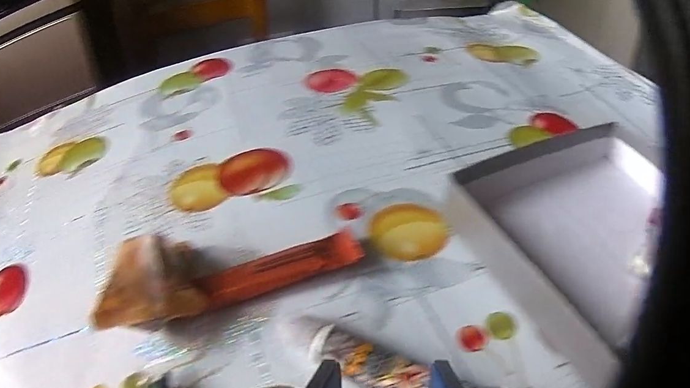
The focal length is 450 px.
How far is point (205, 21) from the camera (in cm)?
108.0
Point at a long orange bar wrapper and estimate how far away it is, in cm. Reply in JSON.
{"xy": [242, 282], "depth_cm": 26.3}
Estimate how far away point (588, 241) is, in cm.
30.0
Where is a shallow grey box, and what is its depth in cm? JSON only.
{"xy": [555, 213], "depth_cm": 31.6}
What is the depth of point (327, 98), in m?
0.426
